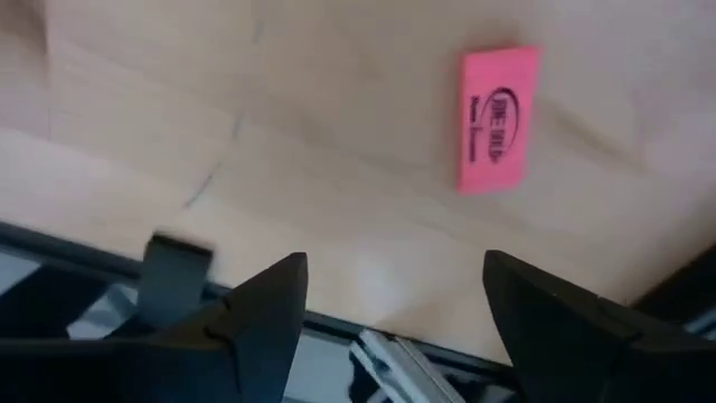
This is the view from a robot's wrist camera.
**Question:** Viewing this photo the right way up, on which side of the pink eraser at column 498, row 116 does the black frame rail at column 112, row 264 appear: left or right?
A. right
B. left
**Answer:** B.

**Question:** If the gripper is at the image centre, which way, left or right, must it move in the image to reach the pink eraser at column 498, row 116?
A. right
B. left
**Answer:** A.

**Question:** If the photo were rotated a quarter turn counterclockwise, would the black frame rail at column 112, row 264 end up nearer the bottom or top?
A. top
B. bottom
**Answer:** B.

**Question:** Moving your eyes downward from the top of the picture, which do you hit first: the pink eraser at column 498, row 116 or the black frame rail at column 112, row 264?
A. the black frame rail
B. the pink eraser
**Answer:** B.

